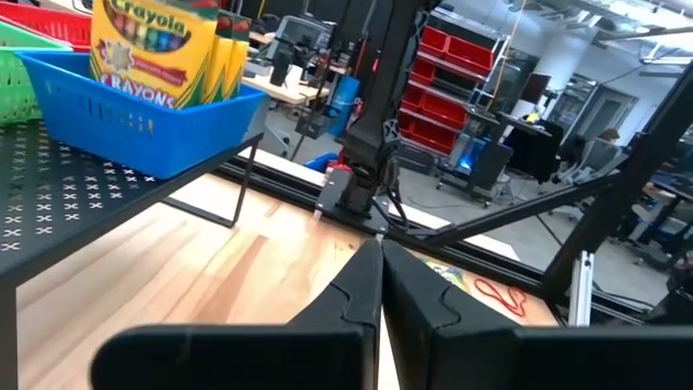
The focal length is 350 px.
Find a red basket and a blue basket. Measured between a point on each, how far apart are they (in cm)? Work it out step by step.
Red basket: pixel (470, 55), depth: about 381.2 cm
Blue basket: pixel (157, 139), depth: about 22.8 cm
Offset across the image: about 209.9 cm
Depth offset = 381.2 - 22.8 = 358.4 cm
Total distance = sqrt(offset across the image^2 + depth offset^2) = sqrt(209.9^2 + 358.4^2) = 415.3 cm
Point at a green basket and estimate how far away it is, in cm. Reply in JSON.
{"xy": [20, 109], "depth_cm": 24.4}
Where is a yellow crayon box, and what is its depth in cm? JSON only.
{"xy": [153, 39], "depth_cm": 24.9}
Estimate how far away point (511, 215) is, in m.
0.547
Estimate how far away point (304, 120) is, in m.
1.868
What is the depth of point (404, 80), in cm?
48.7
